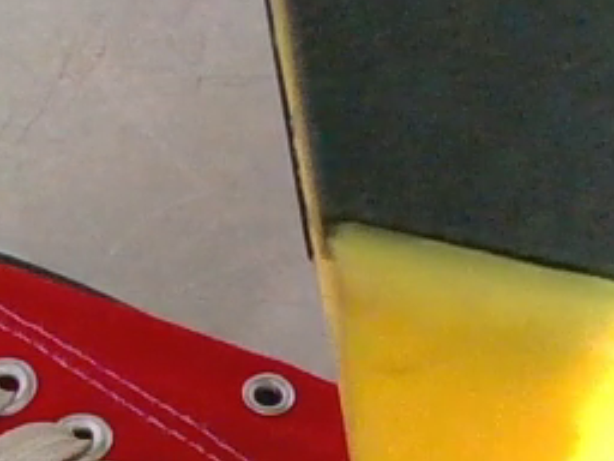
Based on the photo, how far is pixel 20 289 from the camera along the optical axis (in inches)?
6.18

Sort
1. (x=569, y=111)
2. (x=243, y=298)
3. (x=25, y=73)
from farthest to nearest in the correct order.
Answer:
(x=25, y=73) > (x=243, y=298) > (x=569, y=111)

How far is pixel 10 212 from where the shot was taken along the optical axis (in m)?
0.201

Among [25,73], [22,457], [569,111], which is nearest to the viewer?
[569,111]

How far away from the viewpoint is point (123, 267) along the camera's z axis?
196mm

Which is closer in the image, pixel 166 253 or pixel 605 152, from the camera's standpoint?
pixel 605 152

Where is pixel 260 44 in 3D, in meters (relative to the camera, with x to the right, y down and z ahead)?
(-0.011, -0.043, 0.219)

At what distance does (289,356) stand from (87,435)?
0.056m

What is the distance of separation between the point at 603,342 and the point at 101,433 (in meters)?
0.096

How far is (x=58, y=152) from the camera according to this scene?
20.7 centimetres

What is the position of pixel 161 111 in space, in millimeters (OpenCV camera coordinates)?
(-32, -26, 212)

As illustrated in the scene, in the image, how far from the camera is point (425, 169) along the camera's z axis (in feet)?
0.200

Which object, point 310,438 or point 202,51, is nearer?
point 310,438

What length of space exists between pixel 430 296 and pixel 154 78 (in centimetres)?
16.3

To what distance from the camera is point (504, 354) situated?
2.54 inches

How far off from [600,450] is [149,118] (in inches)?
6.17

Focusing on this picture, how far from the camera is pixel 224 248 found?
19.8 centimetres

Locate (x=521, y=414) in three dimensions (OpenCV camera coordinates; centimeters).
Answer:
(1.6, 1.4, 6.9)

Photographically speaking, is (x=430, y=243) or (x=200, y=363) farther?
(x=200, y=363)

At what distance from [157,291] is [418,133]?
0.462ft

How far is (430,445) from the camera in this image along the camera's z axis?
74 mm

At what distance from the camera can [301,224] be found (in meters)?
0.201

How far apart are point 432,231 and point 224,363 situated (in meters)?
0.094
